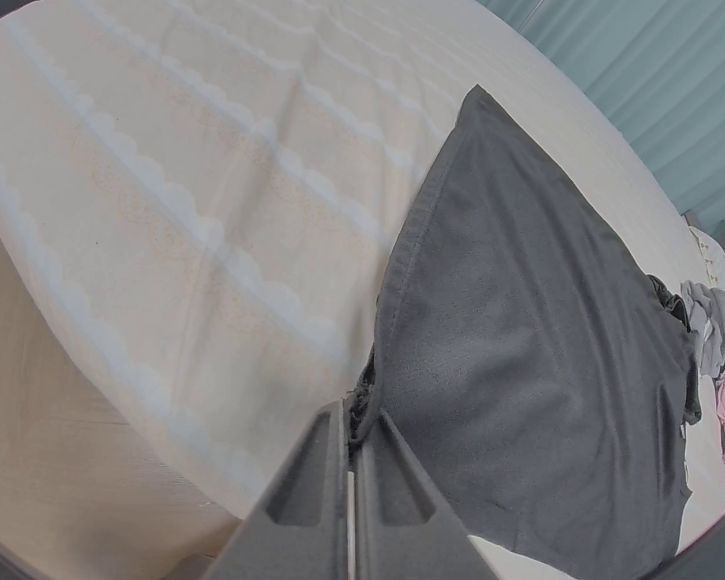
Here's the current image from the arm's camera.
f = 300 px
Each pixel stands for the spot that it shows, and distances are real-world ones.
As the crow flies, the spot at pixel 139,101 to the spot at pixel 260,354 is 18.8cm.
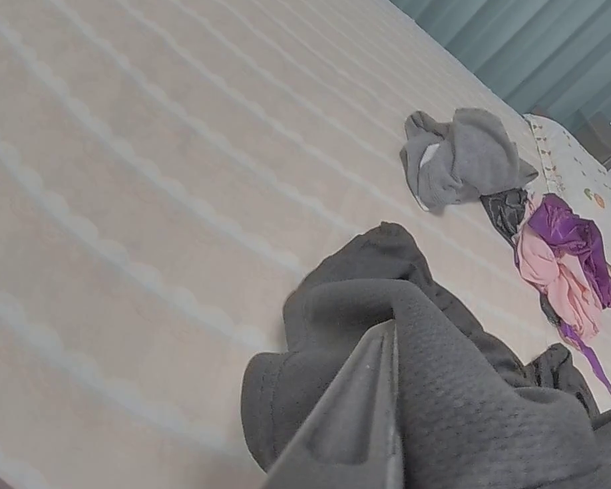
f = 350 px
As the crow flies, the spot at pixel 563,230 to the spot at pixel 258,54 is 55.2cm.
